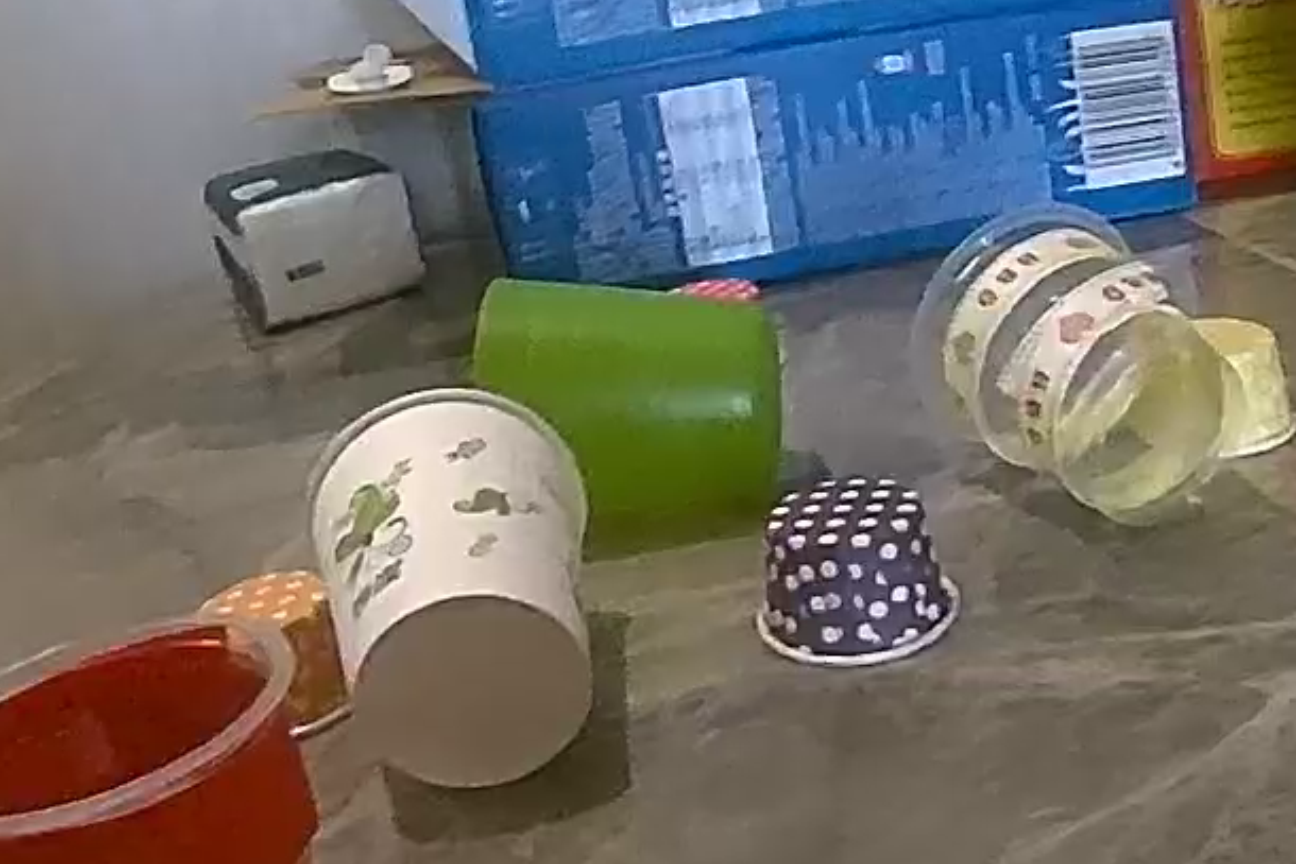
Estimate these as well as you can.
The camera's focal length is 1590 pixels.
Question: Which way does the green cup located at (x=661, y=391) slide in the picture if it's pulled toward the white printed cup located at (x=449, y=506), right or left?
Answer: left

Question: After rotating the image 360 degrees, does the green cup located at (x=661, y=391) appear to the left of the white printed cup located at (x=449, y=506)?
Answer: no

